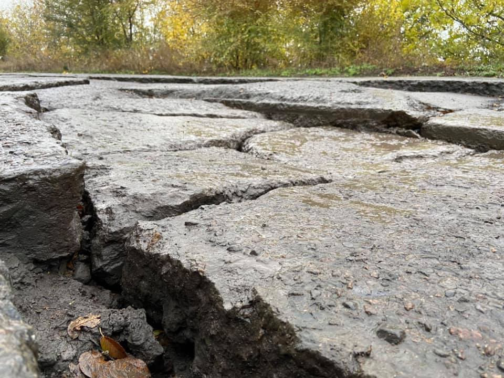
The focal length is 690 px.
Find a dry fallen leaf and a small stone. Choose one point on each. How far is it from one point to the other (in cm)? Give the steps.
Dry fallen leaf: pixel (82, 323), depth ≈ 70.5 cm
Small stone: pixel (391, 334), depth ≈ 54.4 cm
Offset across the image ≈ 28.4 cm
Depth offset = 70.5 − 54.4 = 16.1 cm
Distance = √(offset across the image² + depth offset²) = √(28.4² + 16.1²) = 32.6 cm
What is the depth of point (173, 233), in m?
0.713
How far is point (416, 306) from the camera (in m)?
0.568
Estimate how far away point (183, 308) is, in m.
0.670
